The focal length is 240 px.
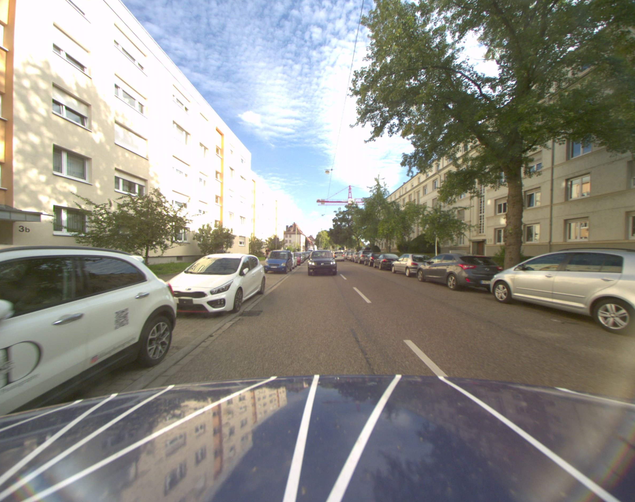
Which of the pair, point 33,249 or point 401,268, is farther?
point 401,268

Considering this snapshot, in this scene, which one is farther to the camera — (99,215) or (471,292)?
(99,215)

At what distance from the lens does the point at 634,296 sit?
13.4ft

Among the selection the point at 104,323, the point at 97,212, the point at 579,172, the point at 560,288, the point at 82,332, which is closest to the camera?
the point at 82,332

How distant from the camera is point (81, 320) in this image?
230 centimetres

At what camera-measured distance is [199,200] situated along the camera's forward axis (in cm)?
2305

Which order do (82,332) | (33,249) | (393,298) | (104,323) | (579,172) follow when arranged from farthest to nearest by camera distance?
(579,172) → (33,249) → (393,298) → (104,323) → (82,332)

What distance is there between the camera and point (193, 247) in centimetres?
2192

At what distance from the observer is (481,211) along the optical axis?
2838 centimetres

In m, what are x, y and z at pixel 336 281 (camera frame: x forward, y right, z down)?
(12.50, 0.99, 1.60)

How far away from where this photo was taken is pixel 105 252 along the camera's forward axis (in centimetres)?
1276

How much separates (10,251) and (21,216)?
6.08 ft

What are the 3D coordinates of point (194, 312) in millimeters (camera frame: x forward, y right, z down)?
(5232, -2674, 1343)

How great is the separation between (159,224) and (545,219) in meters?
27.8

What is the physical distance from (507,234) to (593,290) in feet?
32.2

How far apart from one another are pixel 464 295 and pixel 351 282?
4977 millimetres

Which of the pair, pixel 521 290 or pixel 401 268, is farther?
pixel 401 268

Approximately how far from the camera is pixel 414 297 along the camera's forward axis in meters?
8.09

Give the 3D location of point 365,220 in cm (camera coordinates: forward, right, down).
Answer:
(3691, 728, -463)

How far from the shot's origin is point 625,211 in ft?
47.7

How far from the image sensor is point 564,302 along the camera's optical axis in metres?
5.20

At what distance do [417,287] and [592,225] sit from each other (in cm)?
1589

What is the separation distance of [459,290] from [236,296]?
25.9ft
